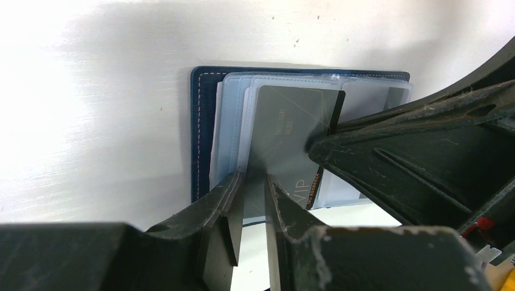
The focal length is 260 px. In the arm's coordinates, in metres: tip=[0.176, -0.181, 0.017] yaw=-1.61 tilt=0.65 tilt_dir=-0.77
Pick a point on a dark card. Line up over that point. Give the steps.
Dark card: pixel (297, 111)
Spot straight below the gripper: (250, 175)
Offset right in the picture ≈ 0.028 m
Offset up in the picture ≈ 0.035 m
Picture right, in the arm's axes = (cos(yaw), sin(yaw)) = (cos(-1.61), sin(-1.61)) = (-0.039, -0.999)
Picture up, in the arm's axes = (-sin(yaw), cos(yaw)) = (0.999, -0.039)
Move = offset right × picture right + offset up × picture up = 0.028 × (-0.039, -0.999) + 0.035 × (0.999, -0.039) = (0.034, -0.029) m
Goal = tip + move = (0.176, -0.181) + (0.034, -0.029) = (0.210, -0.210) m
Distance to move = √(0.034² + (-0.029)²) = 0.045 m
Lined up before moving (within 0.02 m)? 0.045 ≥ 0.02, so no
